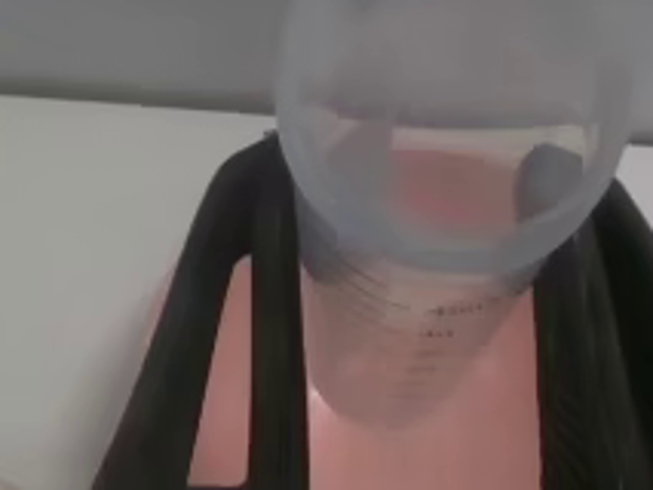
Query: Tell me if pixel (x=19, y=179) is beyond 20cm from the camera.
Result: yes
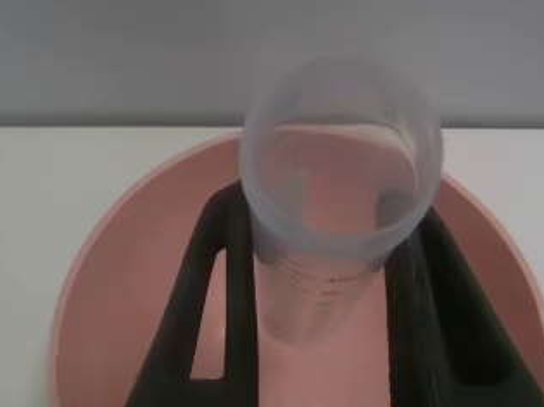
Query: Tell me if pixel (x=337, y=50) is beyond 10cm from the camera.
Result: yes
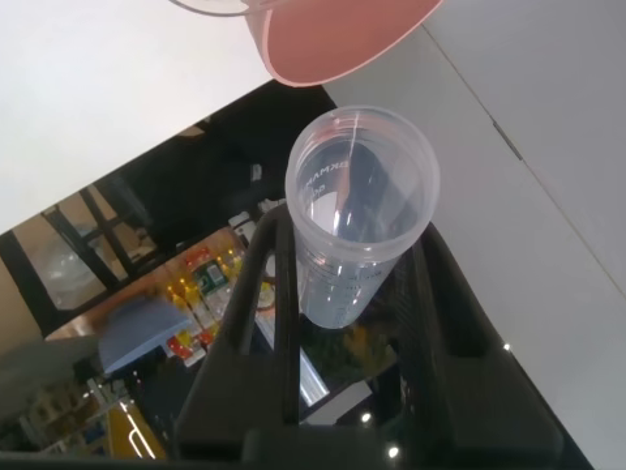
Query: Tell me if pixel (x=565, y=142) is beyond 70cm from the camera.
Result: no
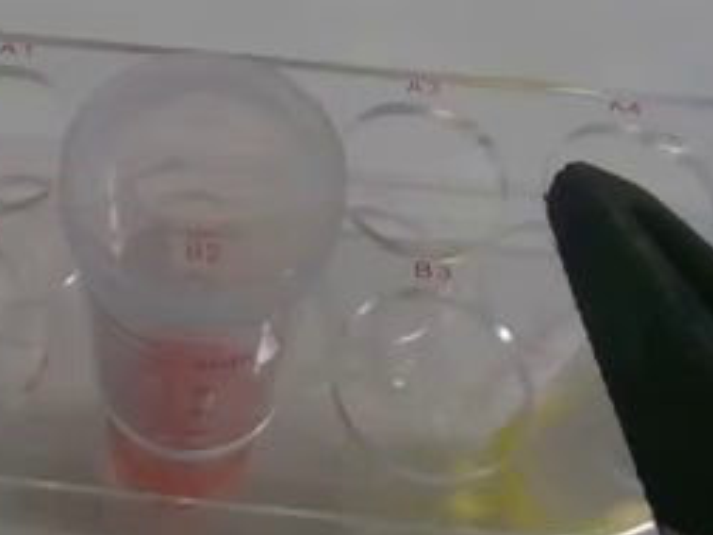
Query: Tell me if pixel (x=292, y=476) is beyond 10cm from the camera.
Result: yes
